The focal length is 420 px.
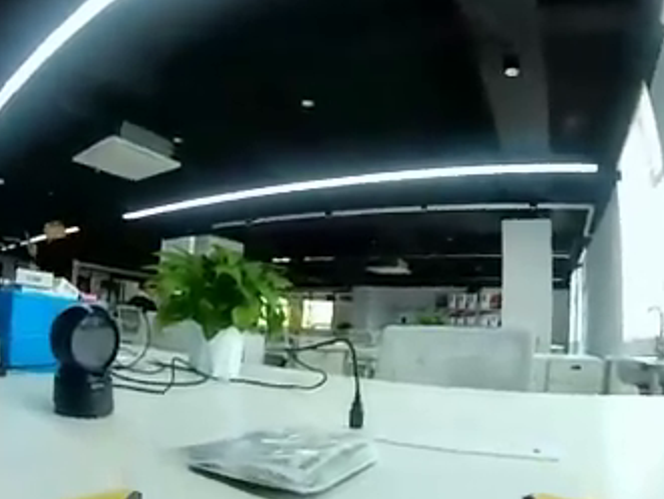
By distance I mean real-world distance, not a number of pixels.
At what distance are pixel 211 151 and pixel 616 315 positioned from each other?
4.29 m

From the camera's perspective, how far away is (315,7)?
2.35m

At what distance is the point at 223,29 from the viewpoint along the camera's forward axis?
2.55m

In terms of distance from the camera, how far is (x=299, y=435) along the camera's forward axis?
0.38m

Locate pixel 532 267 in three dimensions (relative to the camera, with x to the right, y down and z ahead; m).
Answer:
(2.475, 0.180, 4.862)

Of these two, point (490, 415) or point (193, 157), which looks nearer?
point (490, 415)

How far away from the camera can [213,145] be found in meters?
4.08

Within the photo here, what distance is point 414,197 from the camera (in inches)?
189.78

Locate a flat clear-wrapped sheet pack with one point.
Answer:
[281, 457]

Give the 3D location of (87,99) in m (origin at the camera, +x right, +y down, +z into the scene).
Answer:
(-2.172, -1.398, 3.183)

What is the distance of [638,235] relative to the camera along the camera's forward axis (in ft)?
9.18

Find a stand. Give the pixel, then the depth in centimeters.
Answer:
(81, 359), 43.1 centimeters

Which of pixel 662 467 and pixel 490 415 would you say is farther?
pixel 490 415

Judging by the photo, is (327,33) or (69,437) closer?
(69,437)

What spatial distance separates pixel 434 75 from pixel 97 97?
2.81 m

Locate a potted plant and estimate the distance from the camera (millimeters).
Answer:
(211,305), 924 millimeters

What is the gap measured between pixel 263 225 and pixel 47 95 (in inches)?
120.75

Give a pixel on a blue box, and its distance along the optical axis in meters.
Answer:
(23, 327), 0.615 meters

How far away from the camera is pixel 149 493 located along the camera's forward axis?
24.6 centimetres

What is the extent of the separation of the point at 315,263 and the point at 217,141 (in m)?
2.12

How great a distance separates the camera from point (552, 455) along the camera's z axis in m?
0.38
